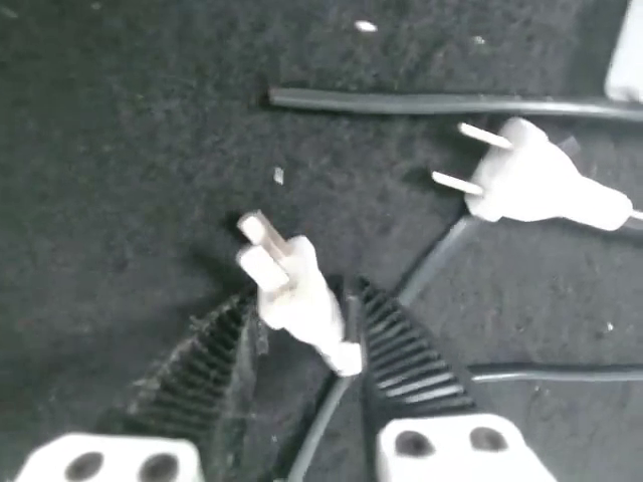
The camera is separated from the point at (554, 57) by 0.114m.
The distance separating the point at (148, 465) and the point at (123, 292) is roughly 0.045m.
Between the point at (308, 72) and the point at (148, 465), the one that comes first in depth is the point at (148, 465).
